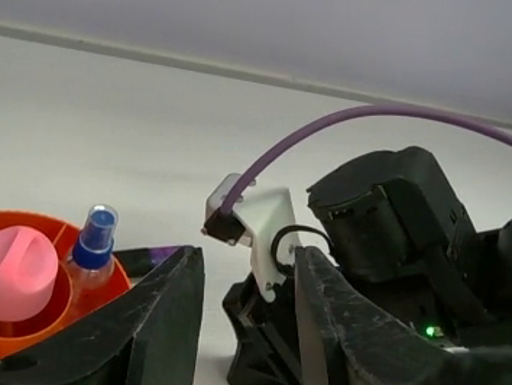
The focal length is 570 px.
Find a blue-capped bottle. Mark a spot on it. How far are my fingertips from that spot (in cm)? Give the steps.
Where the fingertips would meet: pixel (246, 255), depth ≈ 14.9 cm
Blue-capped bottle: pixel (88, 264), depth ≈ 34.5 cm
Forward = object depth - fingertip depth = 34.5 - 14.9 = 19.6 cm
Right of the fingertips ≈ -10.4 cm
Down from the fingertips ≈ 2.7 cm
Straight-line distance = sqrt(forward^2 + right^2 + down^2) = sqrt(19.6^2 + (-10.4)^2 + 2.7^2) = 22.4 cm
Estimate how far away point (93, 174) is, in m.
0.541
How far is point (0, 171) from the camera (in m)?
0.502
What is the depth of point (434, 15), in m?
0.778
